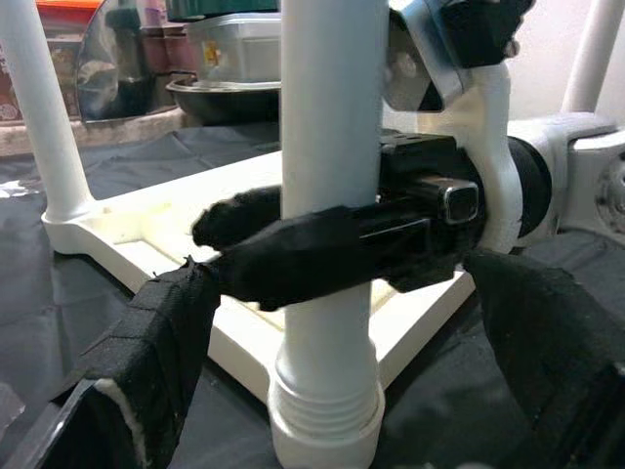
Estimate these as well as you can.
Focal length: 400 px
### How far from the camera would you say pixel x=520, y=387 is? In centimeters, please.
~8.2 cm

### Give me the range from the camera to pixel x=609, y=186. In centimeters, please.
~16.9 cm

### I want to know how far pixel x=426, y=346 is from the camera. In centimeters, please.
~26.7 cm

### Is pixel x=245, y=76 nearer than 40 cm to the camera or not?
no

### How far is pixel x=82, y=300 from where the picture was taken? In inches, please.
~12.4 in

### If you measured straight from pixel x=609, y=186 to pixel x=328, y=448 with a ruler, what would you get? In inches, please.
~6.4 in

